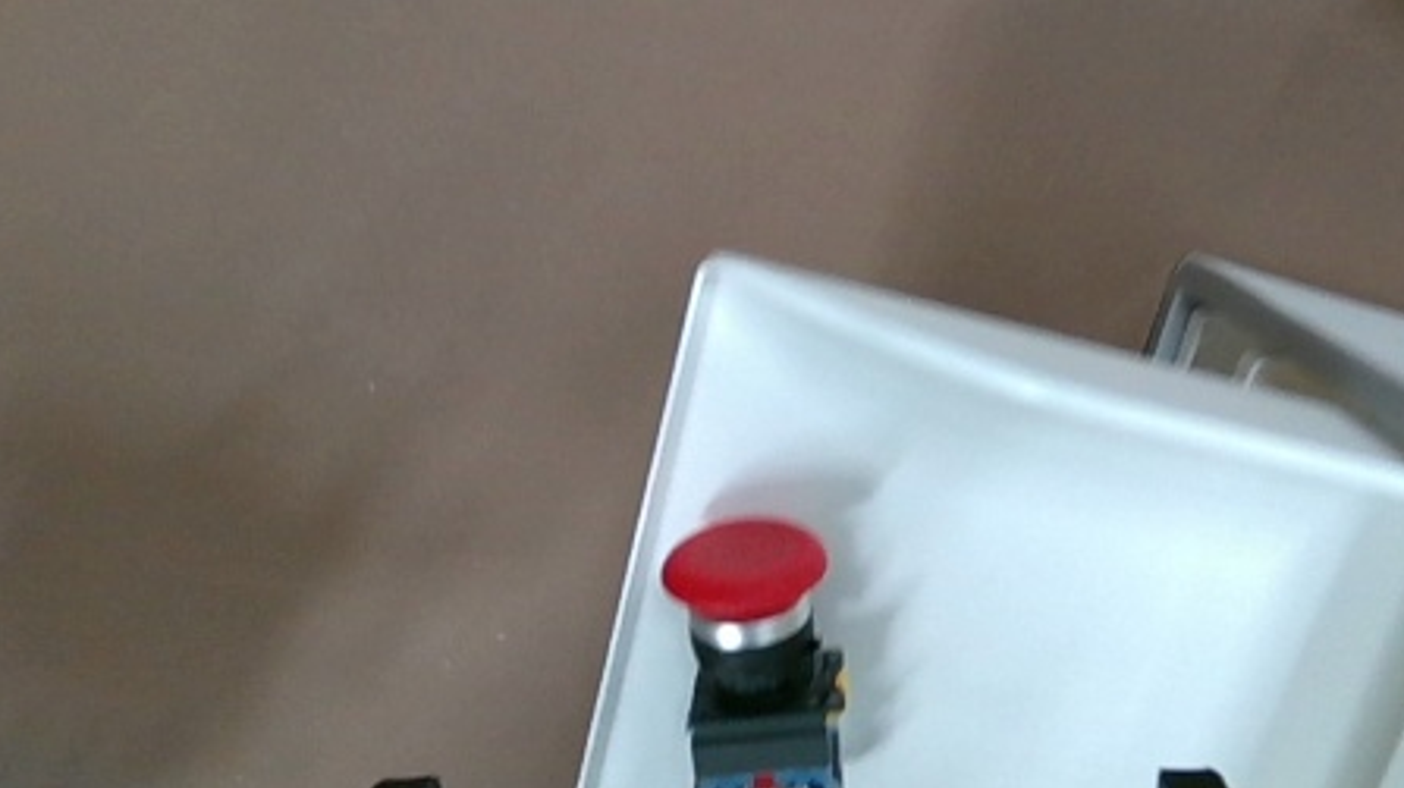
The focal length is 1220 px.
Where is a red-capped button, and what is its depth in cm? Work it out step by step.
Pixel: (736, 569)
Endpoints: (664, 571), (824, 571)
Apparent size = 824 - 664 = 160 px
Physical size ≈ 3.7 cm
Depth = focal length · physical size / apparent size = 1220 · 3.7 / 160 = 28.2 cm
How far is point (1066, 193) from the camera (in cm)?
43.5
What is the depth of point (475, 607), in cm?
47.4
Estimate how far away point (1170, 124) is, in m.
0.429
